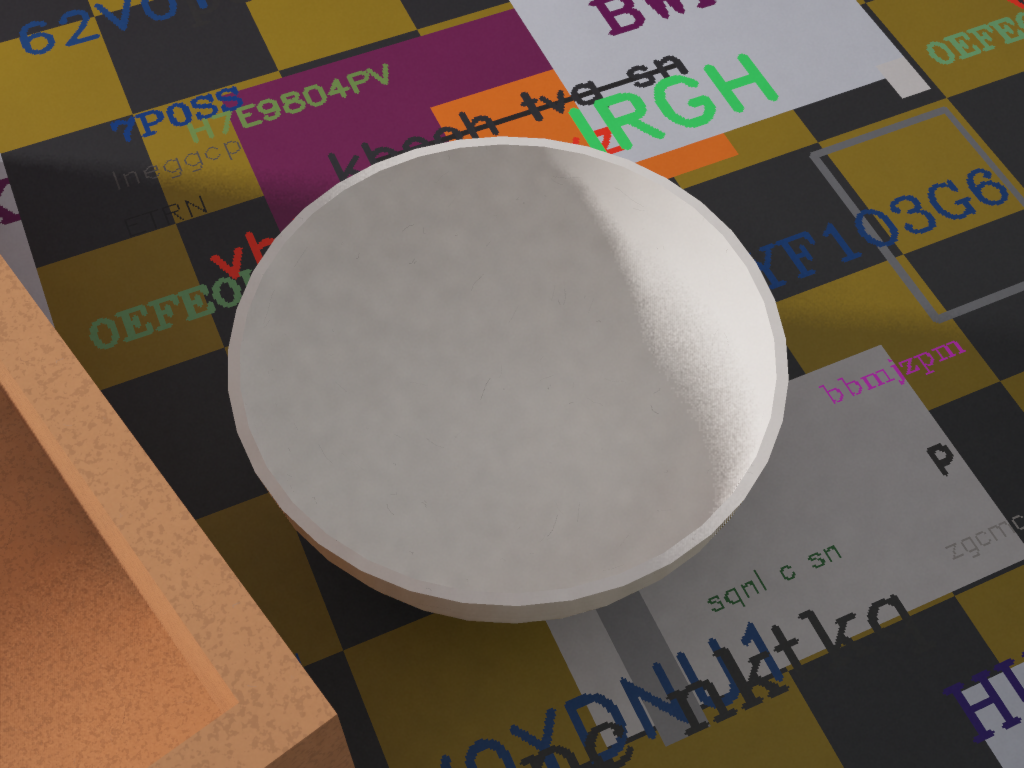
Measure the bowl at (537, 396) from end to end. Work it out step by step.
Physical size ≈ 14.0 cm
Edge pixels: (285, 228), (726, 522)
Apparent size = √((726 - 285)² + (522 - 228)²) = 530 px
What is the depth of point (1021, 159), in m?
0.44
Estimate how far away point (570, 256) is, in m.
0.38
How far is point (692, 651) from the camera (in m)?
0.34
